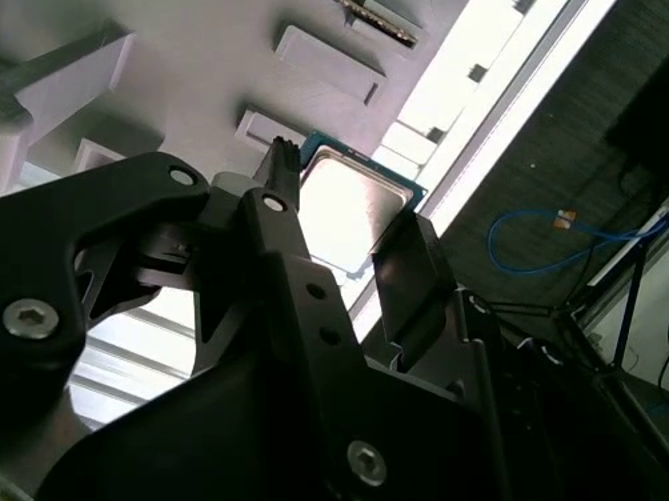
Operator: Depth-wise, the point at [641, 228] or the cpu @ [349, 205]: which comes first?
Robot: The cpu @ [349, 205]
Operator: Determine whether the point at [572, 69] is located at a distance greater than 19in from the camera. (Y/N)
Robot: Y
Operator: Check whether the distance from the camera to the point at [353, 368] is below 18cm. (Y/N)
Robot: Y
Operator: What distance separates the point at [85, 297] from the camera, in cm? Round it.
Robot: 9cm
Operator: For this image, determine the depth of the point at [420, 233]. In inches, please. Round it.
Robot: 6in
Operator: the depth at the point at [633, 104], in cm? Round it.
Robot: 118cm
